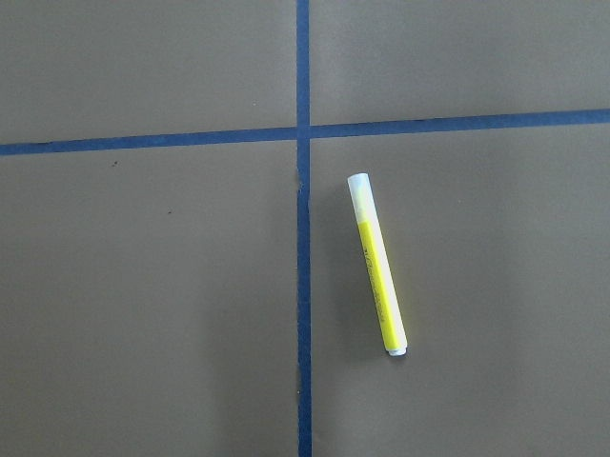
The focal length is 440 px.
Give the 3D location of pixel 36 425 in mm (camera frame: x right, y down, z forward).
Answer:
(-220, 162, 358)

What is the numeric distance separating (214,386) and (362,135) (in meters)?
0.22

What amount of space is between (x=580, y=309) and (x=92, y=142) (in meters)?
0.40

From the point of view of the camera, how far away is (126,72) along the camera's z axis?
375 millimetres

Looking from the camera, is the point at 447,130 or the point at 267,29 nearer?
the point at 447,130

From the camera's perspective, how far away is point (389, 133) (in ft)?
1.11

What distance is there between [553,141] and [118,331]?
0.36m

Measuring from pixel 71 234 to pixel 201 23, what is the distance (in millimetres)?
208

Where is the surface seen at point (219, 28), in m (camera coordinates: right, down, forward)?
(-0.072, -0.165, 0.366)

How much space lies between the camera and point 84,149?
14.76 inches

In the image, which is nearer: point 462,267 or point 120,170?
point 462,267

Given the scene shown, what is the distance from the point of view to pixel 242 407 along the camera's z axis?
1.096 feet

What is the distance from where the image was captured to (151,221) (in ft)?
1.18

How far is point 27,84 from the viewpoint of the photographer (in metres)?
0.39

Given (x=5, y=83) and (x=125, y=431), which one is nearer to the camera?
(x=125, y=431)

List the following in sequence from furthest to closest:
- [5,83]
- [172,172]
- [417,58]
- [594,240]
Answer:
[5,83], [172,172], [417,58], [594,240]

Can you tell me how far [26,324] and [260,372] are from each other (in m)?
0.20

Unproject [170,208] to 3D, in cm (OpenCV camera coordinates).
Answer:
(-11.1, -1.5, 35.8)

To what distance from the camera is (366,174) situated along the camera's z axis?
32.5cm

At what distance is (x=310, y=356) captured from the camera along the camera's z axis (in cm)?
33.0

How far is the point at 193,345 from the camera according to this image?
34.4cm

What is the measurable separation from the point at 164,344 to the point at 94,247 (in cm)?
10.0

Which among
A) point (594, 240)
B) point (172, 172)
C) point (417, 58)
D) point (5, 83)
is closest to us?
point (594, 240)
